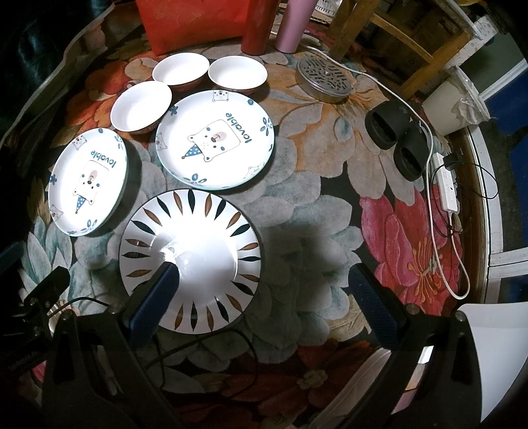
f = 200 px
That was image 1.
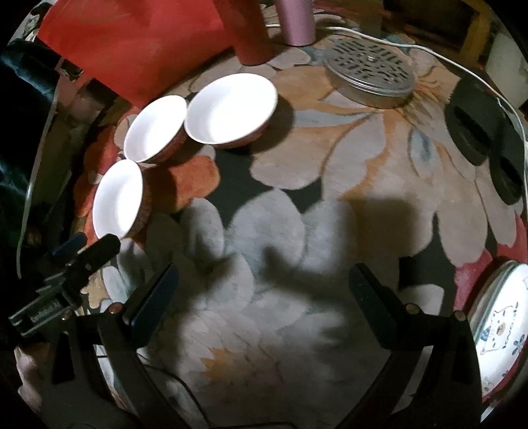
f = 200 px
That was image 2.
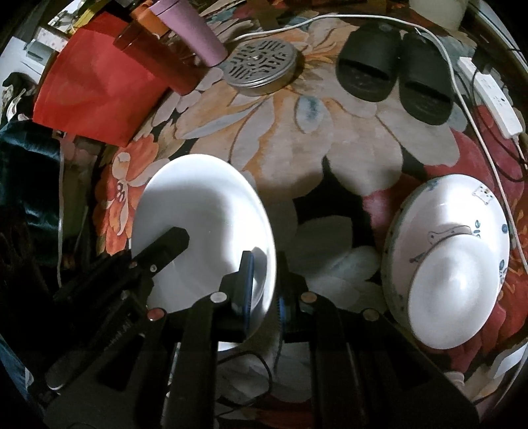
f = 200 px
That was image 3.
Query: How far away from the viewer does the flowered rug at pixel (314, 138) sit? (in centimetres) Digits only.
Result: 26.8
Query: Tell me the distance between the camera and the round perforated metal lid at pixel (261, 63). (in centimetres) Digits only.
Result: 28.1
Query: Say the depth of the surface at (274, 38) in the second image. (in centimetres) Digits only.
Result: 29.2
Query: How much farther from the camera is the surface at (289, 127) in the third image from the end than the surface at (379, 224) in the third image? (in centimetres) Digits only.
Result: 13.4
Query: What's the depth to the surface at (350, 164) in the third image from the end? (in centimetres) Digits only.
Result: 36.6
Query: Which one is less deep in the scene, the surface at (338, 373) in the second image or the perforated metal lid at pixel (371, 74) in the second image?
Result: surface at (338, 373) in the second image
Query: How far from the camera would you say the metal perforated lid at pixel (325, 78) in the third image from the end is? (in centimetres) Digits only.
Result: 36.7
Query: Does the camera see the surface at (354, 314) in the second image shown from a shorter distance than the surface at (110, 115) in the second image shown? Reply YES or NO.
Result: YES
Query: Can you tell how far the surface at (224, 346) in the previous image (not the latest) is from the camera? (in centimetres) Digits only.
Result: 18.9
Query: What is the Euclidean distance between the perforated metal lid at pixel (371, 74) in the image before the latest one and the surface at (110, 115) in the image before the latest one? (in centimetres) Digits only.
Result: 54.9
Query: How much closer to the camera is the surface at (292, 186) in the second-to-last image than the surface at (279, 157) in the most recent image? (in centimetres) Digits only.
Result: 6.9
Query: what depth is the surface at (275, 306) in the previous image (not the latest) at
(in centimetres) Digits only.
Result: 18.9
